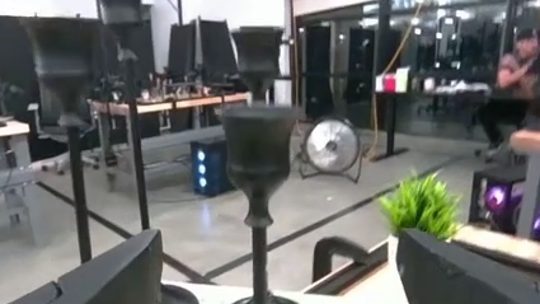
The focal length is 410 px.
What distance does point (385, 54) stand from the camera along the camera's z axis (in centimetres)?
494.2

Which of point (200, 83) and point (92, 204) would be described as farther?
point (200, 83)

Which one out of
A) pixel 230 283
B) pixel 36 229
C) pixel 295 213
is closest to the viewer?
pixel 230 283

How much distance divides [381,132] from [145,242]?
5.046 m

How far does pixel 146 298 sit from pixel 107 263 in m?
0.016

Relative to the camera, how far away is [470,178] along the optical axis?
12.689 ft

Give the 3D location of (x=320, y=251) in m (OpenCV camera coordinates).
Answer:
(0.088, 0.173, 0.714)

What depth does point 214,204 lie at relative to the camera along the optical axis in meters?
3.390

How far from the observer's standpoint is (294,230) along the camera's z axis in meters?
2.842

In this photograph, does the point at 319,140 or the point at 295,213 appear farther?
the point at 319,140

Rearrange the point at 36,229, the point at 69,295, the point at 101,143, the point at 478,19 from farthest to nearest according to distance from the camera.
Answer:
the point at 478,19
the point at 101,143
the point at 36,229
the point at 69,295

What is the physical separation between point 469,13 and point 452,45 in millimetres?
332

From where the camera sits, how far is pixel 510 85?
3.562 m

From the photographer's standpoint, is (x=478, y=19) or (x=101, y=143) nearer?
(x=101, y=143)

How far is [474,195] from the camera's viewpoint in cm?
243.1

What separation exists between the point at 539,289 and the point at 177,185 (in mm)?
3939

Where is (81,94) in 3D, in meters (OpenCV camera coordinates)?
(-0.085, -0.026, 0.183)

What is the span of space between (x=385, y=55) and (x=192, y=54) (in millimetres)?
2241

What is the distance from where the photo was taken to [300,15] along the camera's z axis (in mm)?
5627

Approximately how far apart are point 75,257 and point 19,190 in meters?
0.615

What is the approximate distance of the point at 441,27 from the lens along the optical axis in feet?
15.114

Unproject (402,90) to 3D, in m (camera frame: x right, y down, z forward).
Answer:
(1.231, -0.565, 3.973)

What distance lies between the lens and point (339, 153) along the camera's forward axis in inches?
150.52
